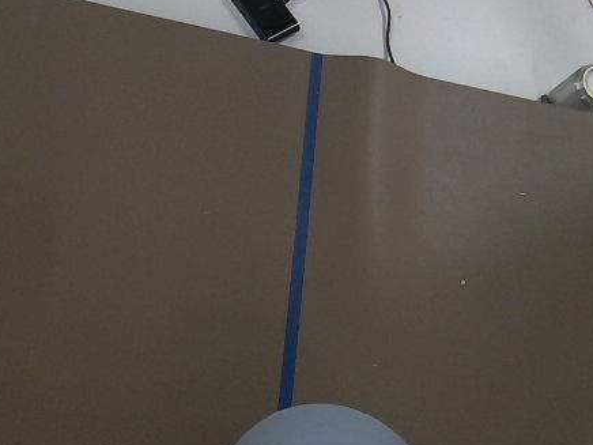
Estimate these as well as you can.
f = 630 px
[request] Judging from the image, how far is the point at 459,202 from the point at 14,83, in inches?
[reply] Roughly 14.7 in.
[request] Judging from the image, how far is the point at 581,398 from the point at 0,53, in inches?
[reply] Roughly 21.2 in.
[request] Judging from the image, how far is the point at 291,172 from the point at 140,108, in inches?
[reply] Roughly 5.1 in.
